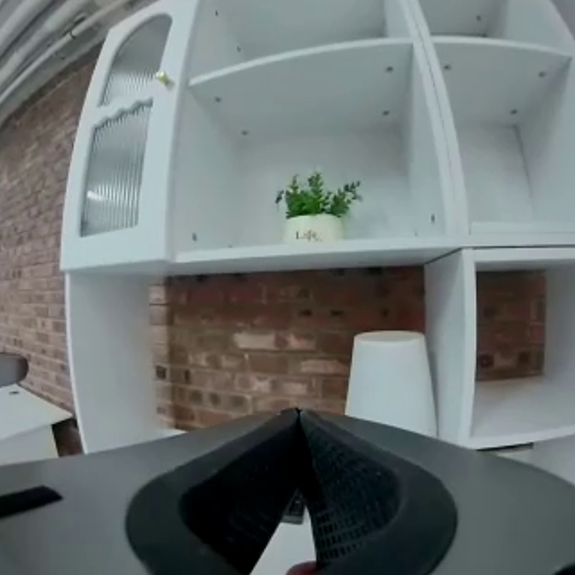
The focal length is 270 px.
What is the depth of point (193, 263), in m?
0.406
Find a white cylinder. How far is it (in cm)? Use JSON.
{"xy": [389, 389], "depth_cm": 36.4}
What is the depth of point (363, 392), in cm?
38.6
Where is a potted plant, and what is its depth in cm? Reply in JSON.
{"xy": [317, 211], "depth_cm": 49.2}
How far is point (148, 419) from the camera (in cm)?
63.1
